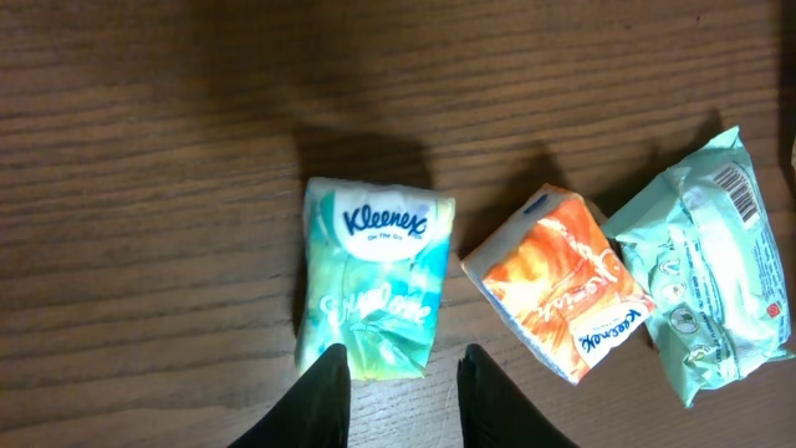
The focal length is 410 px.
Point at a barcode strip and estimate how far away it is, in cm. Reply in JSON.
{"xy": [730, 179], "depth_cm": 17.9}
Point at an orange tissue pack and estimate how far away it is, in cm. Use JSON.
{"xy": [565, 294], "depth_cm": 16.2}
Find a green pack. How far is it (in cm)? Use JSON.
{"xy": [689, 229], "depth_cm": 17.1}
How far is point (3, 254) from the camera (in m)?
0.142
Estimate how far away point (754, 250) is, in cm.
18.1
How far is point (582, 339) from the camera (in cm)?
17.3
